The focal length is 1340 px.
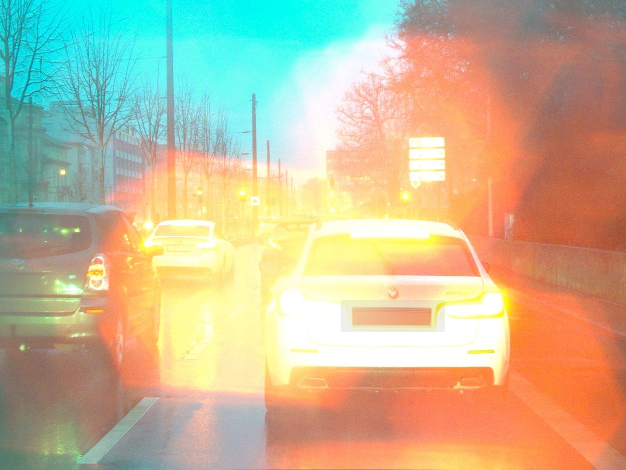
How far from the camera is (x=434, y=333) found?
30.4ft

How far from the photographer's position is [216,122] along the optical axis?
65851 mm

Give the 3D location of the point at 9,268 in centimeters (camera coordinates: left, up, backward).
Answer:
(264, -29, -1172)

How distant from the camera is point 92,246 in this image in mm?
11695

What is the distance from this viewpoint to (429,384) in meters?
9.20

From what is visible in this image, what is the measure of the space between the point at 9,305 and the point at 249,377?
3307 mm

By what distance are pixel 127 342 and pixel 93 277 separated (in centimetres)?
92

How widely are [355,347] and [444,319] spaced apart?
0.65m

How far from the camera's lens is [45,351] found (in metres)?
11.7

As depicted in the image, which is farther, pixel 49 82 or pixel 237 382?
pixel 49 82

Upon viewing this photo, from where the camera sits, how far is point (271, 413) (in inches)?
356

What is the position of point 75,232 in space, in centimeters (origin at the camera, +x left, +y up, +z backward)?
(208, 2, -1181)

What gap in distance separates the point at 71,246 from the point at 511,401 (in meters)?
4.45

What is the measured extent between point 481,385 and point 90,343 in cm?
399

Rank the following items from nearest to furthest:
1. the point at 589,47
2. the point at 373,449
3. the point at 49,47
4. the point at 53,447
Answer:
1. the point at 373,449
2. the point at 53,447
3. the point at 49,47
4. the point at 589,47

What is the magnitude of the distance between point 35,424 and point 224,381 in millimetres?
3163

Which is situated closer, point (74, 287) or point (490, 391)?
point (490, 391)

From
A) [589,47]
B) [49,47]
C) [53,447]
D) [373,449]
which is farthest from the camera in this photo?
[589,47]

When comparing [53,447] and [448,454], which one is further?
[53,447]

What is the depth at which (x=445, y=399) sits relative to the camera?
30.2ft

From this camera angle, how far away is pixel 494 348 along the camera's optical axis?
922 cm

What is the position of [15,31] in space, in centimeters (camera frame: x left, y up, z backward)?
(555, 376, -2508)

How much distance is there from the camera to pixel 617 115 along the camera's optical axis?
30015 mm
